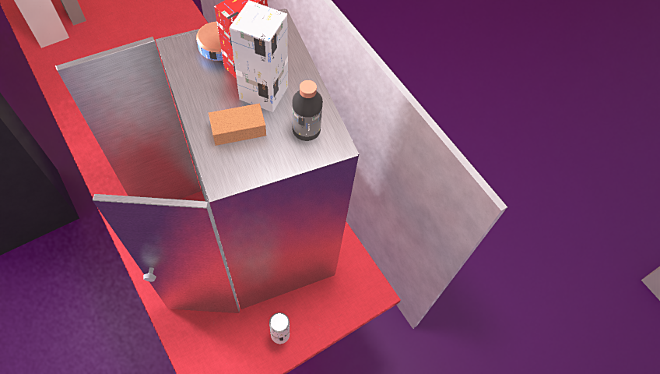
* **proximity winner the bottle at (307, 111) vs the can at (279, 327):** The bottle
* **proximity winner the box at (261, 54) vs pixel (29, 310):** The box at (261, 54)
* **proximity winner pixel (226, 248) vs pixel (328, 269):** Pixel (226, 248)
